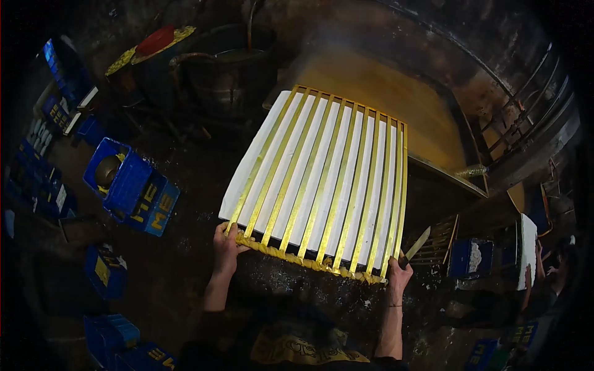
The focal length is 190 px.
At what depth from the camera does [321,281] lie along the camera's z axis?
4.319 ft

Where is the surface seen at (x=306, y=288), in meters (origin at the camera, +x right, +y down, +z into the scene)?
(0.070, 0.721, 1.227)

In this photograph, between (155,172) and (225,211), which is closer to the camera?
(225,211)

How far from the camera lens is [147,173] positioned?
0.96 meters

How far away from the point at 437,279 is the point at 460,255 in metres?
0.35

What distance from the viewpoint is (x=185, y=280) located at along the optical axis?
125.0 centimetres

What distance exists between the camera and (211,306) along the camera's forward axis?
1.102ft

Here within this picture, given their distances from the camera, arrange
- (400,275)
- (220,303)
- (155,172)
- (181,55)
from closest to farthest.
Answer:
(220,303)
(400,275)
(181,55)
(155,172)

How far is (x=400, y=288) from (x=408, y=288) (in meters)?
1.29

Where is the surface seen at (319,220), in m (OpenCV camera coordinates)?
(0.060, 0.087, 0.489)

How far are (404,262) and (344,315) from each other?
107.8 centimetres

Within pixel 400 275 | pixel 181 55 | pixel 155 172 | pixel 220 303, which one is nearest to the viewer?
pixel 220 303

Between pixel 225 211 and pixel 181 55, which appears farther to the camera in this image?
pixel 181 55

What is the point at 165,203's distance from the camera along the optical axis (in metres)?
1.28

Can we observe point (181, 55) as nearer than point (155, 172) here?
Yes

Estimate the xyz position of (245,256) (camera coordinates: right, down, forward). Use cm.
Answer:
(-38.6, 52.3, 134.9)

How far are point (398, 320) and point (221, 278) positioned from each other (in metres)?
0.44

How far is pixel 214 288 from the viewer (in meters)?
0.35

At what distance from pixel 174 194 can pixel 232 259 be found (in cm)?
132.9

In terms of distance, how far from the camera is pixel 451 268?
1.17 meters

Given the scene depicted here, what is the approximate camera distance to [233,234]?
429 millimetres

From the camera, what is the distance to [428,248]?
1361 millimetres

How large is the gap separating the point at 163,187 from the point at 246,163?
1126mm
